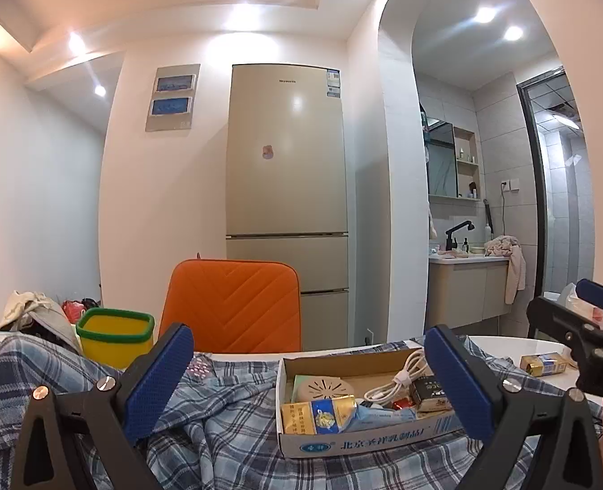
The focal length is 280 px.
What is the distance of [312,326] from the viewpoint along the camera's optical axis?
3.837ft

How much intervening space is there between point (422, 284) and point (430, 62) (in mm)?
1740

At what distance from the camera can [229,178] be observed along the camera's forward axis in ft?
3.585

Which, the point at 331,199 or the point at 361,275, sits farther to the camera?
the point at 361,275

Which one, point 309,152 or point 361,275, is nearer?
point 309,152

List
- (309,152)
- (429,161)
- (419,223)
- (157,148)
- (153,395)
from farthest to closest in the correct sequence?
(429,161) > (157,148) > (419,223) > (309,152) > (153,395)

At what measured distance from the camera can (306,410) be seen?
27.1cm

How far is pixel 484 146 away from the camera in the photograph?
1.896 m

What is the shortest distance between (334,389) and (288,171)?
0.949 meters

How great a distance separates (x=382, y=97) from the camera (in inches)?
51.03

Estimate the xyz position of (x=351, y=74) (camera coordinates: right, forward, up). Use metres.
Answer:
(0.351, 1.672, 1.221)

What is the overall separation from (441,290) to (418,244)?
32.9 cm

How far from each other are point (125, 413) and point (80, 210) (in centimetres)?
353.4

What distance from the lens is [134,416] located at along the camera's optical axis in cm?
6.1

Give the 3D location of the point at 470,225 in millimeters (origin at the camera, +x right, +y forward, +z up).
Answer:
(1186, 1675, 138)

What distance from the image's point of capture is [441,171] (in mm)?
1824

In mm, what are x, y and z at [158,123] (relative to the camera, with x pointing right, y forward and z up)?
(-922, 1478, 778)

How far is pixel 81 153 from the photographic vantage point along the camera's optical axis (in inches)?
93.79

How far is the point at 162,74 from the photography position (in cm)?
145.5

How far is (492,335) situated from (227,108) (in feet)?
8.591

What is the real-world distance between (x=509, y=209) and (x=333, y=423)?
86.78 inches

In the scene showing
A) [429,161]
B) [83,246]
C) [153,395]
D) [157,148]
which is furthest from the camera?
[83,246]

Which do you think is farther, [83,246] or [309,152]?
[83,246]
